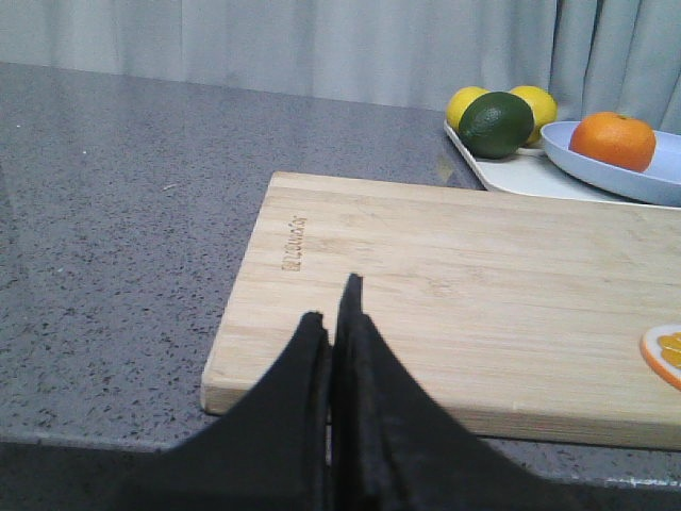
<question>Guess how far the spot at [72, 29] is from the lens. Use millimetres. Answer in a sentence.</question>
<answer>The spot at [72, 29] is at a depth of 734 mm.</answer>
<question>For this image, determine the depth of the spot at [498, 182]. Use millimetres. Answer in a sentence.</question>
<answer>Along the camera's viewing axis, the spot at [498, 182] is 487 mm out.</answer>
<question>Work out how far the spot at [498, 182] is from the spot at [72, 29]. Use millimetres. Answer in a sentence.</question>
<answer>The segment joining the spot at [498, 182] and the spot at [72, 29] has a length of 623 mm.</answer>
